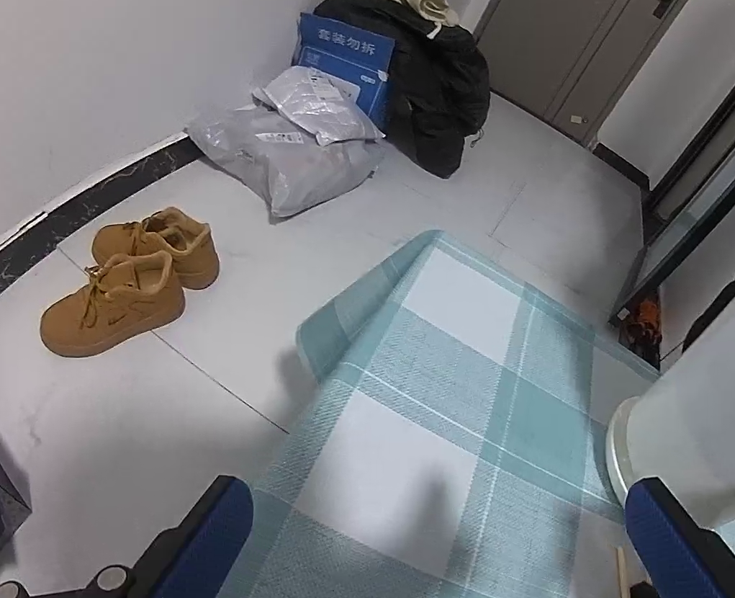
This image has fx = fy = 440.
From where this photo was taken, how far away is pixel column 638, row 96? Approx. 1830mm.
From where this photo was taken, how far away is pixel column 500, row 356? Approx. 271mm.
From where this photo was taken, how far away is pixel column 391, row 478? Approx. 195mm.
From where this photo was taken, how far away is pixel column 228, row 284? Approx. 799mm.
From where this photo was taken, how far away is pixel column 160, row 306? Approx. 667mm.
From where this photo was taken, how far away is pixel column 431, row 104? Approx. 1105mm.
